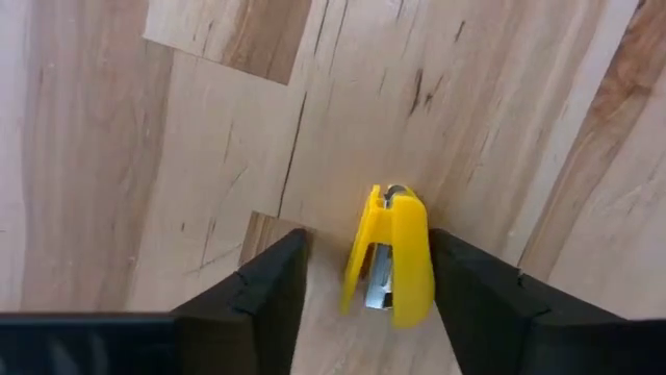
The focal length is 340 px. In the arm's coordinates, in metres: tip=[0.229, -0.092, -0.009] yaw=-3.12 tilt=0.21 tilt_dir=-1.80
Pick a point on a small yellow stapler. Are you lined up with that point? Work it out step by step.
Small yellow stapler: at (393, 255)
Where the gripper would land: (366, 249)
Offset right in the picture ≈ 0.003 m
Offset up in the picture ≈ 0.006 m
Picture right, in the arm's axes = (cos(yaw), sin(yaw)) = (cos(-3.12), sin(-3.12)) = (-1.000, -0.022)
Picture up, in the arm's axes = (-sin(yaw), cos(yaw)) = (0.022, -1.000)
Move = offset right × picture right + offset up × picture up = 0.003 × (-1.000, -0.022) + 0.006 × (0.022, -1.000) = (-0.003, -0.006) m
Goal = tip + move = (0.229, -0.092) + (-0.003, -0.006) = (0.226, -0.098) m
Length of the move = √((-0.003)² + (-0.006)²) = 0.007 m
Lined up (within 0.02 m)? 0.007 < 0.02, so yes
